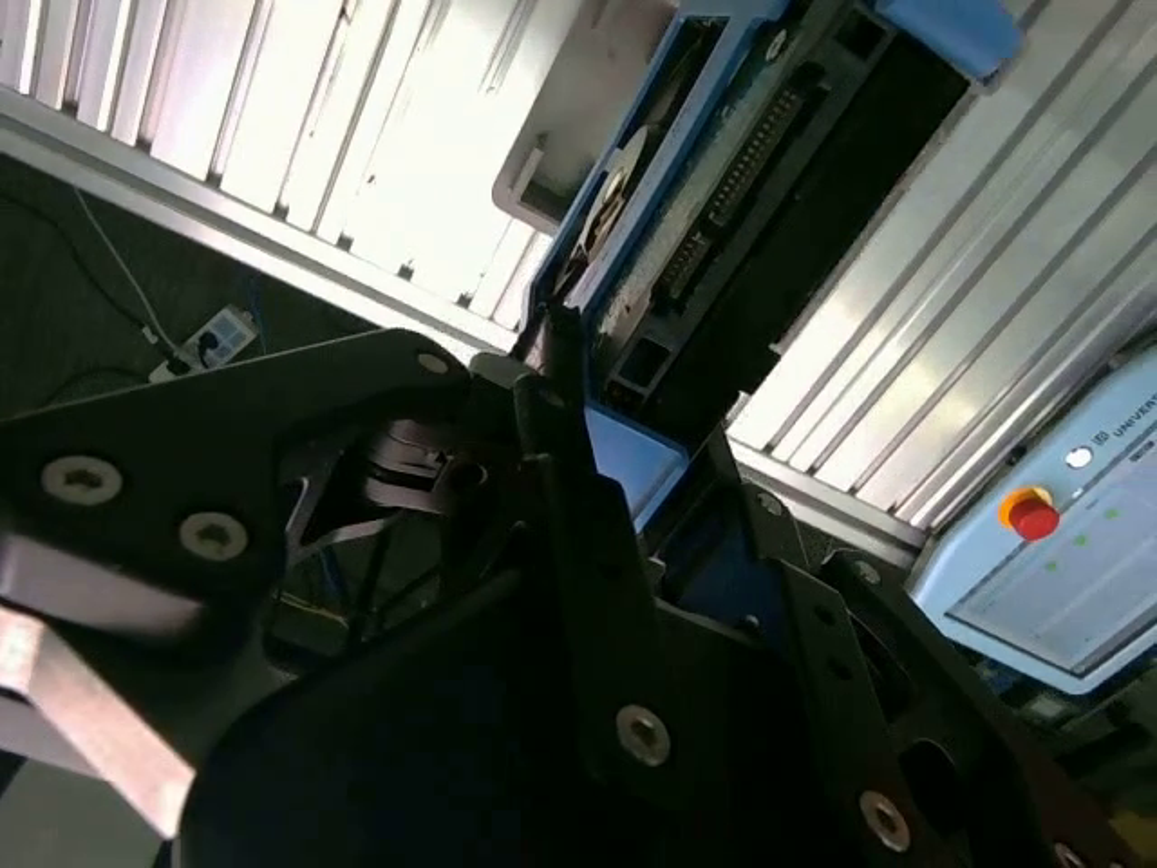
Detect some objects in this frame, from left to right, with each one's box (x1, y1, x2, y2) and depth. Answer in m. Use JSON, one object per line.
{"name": "metal bracket", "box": [0, 606, 195, 839], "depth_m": 0.062}
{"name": "white power strip", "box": [148, 306, 257, 383], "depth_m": 1.328}

